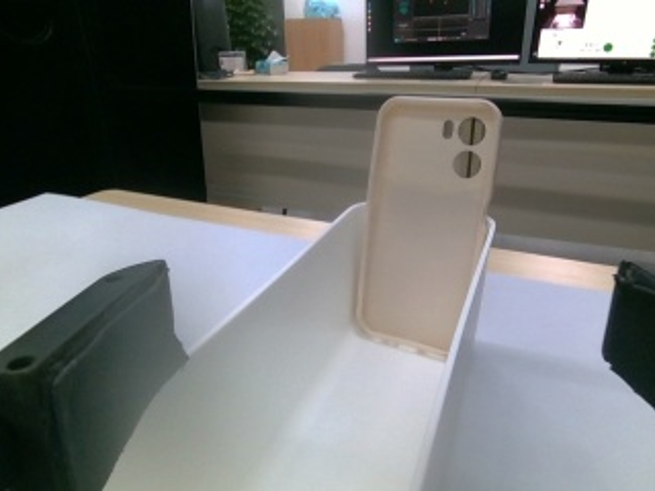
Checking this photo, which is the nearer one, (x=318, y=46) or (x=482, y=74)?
(x=482, y=74)

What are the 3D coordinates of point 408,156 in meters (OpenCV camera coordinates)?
(0.055, -0.060, 0.298)

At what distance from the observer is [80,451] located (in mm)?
64

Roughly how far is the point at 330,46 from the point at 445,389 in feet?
14.896

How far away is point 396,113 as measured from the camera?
0.974 ft

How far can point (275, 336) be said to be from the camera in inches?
8.93

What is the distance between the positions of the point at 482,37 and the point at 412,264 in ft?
5.208

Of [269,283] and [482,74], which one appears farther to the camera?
[482,74]

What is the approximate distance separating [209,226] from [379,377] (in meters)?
0.323

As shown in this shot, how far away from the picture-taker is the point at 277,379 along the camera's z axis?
0.770ft

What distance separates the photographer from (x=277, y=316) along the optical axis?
22.5 cm

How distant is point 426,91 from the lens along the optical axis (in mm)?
1342

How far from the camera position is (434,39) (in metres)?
1.678

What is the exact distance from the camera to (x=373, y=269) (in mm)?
320

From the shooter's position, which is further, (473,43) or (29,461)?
(473,43)

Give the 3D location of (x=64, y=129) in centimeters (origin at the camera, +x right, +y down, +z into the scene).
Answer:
(-89.5, -39.5, 154.7)

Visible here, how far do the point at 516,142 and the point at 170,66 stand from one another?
1.110 metres
